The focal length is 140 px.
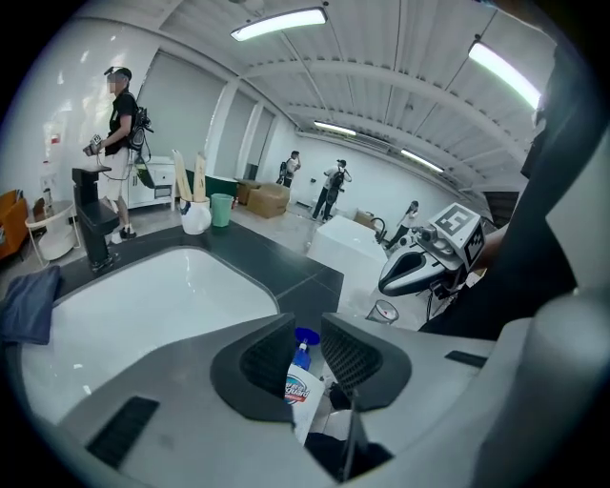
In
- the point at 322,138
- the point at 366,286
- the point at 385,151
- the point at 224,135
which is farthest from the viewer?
the point at 322,138

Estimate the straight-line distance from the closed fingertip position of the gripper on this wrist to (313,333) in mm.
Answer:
102

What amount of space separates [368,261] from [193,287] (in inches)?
49.17

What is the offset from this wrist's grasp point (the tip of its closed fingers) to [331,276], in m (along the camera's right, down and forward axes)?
(0.055, 0.037, 0.260)

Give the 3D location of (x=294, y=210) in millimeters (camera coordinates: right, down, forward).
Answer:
(-379, -934, 4055)

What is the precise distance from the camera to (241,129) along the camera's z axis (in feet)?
9.165

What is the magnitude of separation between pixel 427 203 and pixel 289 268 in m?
4.636

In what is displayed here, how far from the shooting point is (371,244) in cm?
151.8

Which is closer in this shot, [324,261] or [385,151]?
[324,261]

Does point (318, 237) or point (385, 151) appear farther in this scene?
point (385, 151)

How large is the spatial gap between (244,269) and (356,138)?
184.54 inches

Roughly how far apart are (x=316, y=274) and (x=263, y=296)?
0.152 m

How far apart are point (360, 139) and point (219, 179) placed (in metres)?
3.782

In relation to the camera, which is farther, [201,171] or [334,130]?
[334,130]

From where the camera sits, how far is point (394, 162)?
3.300 meters

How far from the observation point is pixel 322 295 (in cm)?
29.5

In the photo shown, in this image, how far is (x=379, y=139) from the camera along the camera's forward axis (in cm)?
295.1

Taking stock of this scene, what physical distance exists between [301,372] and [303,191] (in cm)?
471.3

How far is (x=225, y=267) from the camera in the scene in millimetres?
283

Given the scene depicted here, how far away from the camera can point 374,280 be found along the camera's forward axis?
1.253m

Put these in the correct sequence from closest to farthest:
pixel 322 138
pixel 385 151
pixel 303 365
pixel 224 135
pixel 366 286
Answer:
1. pixel 303 365
2. pixel 366 286
3. pixel 224 135
4. pixel 385 151
5. pixel 322 138

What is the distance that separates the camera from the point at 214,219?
1.310 ft

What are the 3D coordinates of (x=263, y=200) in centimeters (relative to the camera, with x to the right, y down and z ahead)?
(-89.9, -86.6, 282.6)

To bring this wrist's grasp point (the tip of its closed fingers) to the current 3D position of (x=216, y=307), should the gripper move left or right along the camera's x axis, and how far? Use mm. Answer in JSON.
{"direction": "left", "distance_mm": 190}

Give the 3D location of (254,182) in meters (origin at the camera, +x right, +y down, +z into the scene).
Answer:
(-1.296, -1.467, 3.236)

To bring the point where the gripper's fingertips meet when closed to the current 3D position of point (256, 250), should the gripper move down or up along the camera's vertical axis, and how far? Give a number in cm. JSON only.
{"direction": "up", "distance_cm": 3.3}

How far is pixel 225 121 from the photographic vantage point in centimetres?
226.1
